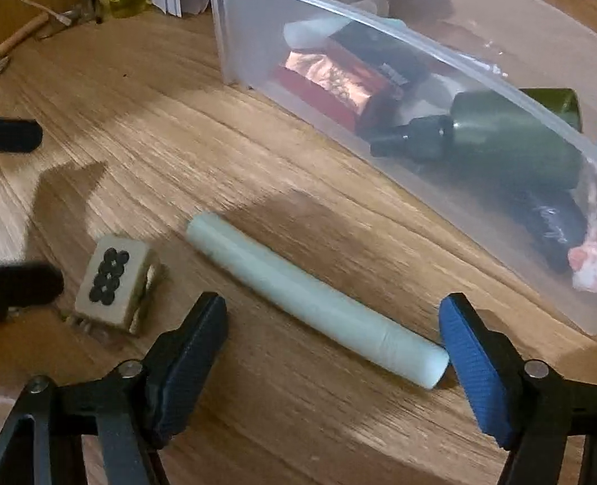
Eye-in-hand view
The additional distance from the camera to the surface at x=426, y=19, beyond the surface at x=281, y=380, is eleven centimetres.
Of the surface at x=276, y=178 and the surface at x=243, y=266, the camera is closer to the surface at x=243, y=266.
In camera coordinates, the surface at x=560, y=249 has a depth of ten centimetres.
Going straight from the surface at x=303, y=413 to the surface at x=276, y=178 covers ten centimetres.
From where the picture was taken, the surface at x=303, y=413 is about eleven centimetres away.
